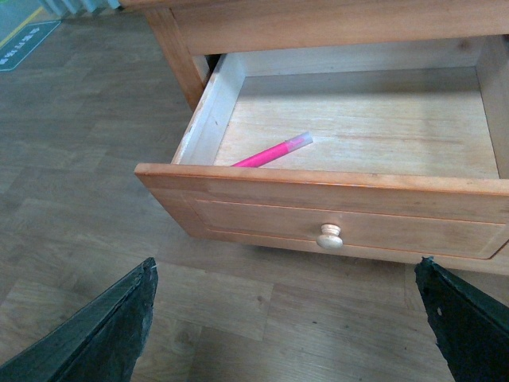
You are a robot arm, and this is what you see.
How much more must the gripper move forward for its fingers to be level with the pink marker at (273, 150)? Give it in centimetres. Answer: The gripper's remaining advance to be level with the pink marker at (273, 150) is 30.5 cm.
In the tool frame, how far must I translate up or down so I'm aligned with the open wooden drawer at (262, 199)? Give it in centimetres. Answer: The up/down offset of the open wooden drawer at (262, 199) from the tool axis, in the gripper frame, is 7.8 cm down.
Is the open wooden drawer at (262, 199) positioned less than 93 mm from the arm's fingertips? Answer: Nope
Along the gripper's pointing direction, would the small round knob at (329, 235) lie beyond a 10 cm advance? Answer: Yep
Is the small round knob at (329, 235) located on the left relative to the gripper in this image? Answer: Nope
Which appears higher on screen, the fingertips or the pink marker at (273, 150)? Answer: The pink marker at (273, 150) is higher in the picture.
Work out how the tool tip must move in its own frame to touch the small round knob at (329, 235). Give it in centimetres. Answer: The TCP reaches the small round knob at (329, 235) after a tool-frame translation of 6.0 cm right, 10.9 cm down and 15.8 cm forward.
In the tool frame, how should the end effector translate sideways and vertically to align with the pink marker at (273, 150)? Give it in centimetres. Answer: In the gripper frame, pointing the fingers straight at the pink marker at (273, 150) calls for a shift of 1.4 cm right and 8.5 cm down.
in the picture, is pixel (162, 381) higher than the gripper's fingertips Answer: Nope.
